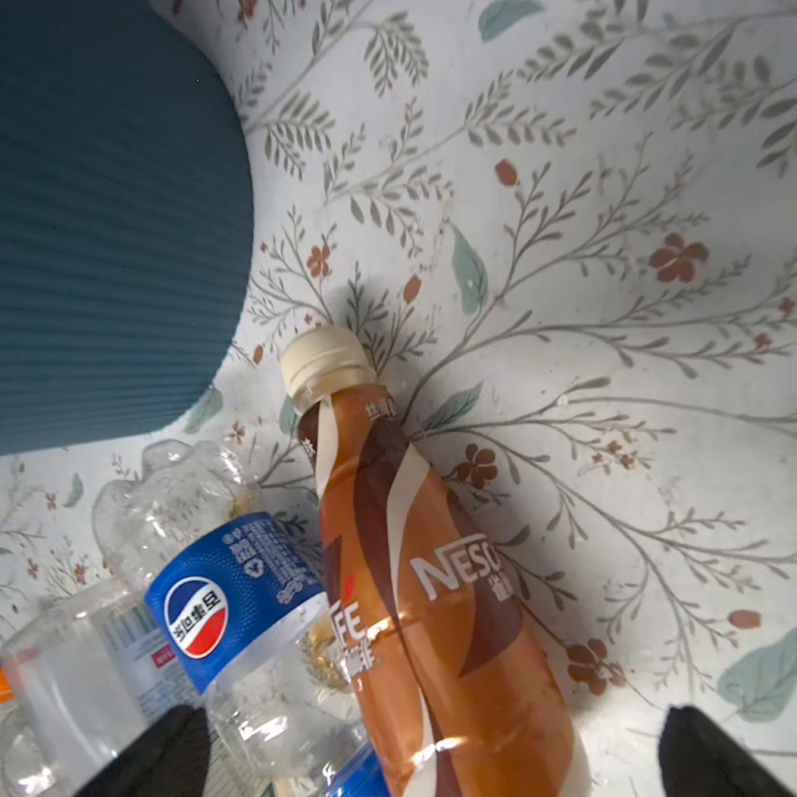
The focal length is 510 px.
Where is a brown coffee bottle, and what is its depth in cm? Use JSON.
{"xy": [479, 746], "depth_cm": 13.3}
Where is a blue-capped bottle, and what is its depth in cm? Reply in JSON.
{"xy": [236, 601], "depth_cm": 18.4}
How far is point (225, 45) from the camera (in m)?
0.23
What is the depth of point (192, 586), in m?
0.18
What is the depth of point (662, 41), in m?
0.15
